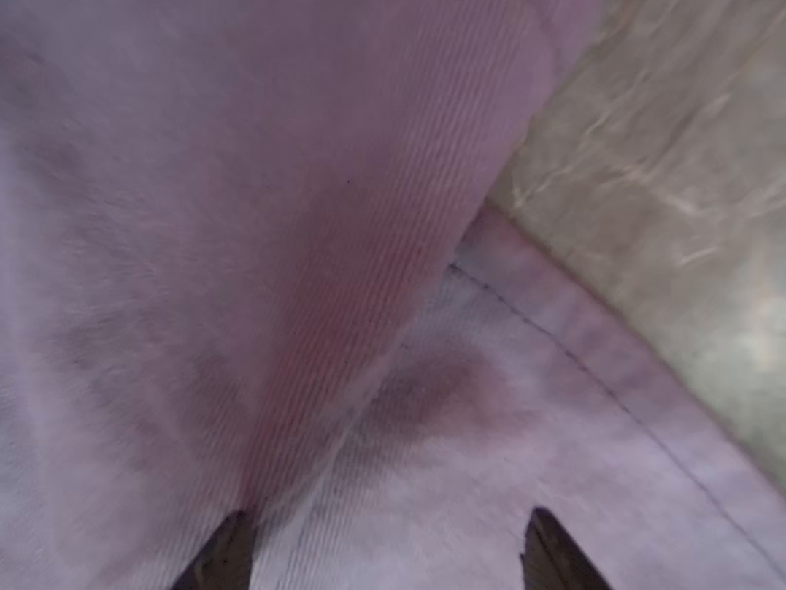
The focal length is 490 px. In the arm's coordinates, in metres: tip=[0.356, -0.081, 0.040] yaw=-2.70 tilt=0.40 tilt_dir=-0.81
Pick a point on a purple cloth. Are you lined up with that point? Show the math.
Purple cloth: at (100, 161)
Going straight down, the gripper lands at: (390, 474)
Error right in the image ≈ -0.064 m
Error up in the image ≈ 0.071 m
Image right, in the arm's axes = (cos(yaw), sin(yaw)) = (cos(-2.70), sin(-2.70)) = (-0.904, -0.427)
Image up, in the arm's axes = (-sin(yaw), cos(yaw)) = (0.427, -0.904)
Move = error right × image right + error up × image up = -0.064 × (-0.904, -0.427) + 0.071 × (0.427, -0.904) = (0.088, -0.037) m
Goal = tip + move = (0.356, -0.081) + (0.088, -0.037) = (0.444, -0.118) m
Length of the move = √(0.088² + (-0.037)²) = 0.095 m
Lined up (within 0.02 m)? 0.095 ≥ 0.02, so no
